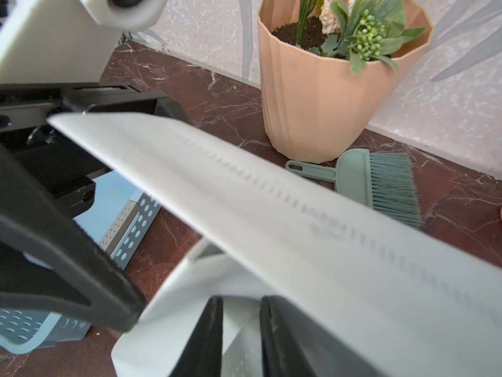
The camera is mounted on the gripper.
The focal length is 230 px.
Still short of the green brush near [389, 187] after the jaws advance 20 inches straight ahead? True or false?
false
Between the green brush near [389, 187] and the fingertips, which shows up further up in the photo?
The green brush near [389, 187] is further up in the photo.
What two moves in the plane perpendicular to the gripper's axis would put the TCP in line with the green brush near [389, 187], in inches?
To line the gripper up with the green brush near [389, 187] in its own frame, it should move 8.8 inches right and 3.1 inches down.
